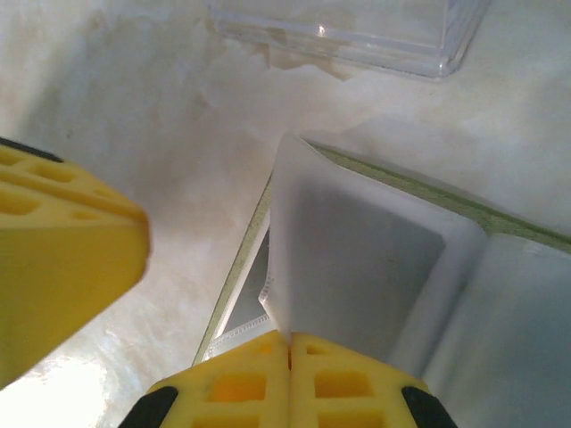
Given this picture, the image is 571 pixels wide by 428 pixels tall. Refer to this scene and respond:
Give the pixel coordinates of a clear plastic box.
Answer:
(357, 31)

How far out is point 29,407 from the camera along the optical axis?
0.198 metres

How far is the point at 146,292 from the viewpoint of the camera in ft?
0.536

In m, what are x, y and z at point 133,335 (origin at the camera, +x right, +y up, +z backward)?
(-0.072, -0.056, -0.165)

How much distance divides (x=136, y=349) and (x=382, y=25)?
170mm

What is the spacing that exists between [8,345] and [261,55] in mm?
129

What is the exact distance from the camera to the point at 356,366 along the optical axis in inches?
2.81

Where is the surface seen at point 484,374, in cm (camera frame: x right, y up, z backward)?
(5.4, -4.3, -9.5)

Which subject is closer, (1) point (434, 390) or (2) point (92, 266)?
(2) point (92, 266)

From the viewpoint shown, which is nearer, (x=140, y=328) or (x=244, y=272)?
(x=244, y=272)

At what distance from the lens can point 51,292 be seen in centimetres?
7.0

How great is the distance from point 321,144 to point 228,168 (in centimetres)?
4.2

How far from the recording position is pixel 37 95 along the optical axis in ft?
0.749

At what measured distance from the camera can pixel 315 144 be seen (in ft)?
0.426

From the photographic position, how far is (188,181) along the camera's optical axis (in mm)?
158

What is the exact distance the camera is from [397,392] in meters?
0.062

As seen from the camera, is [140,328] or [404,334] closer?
[404,334]

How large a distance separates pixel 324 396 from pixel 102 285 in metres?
0.055
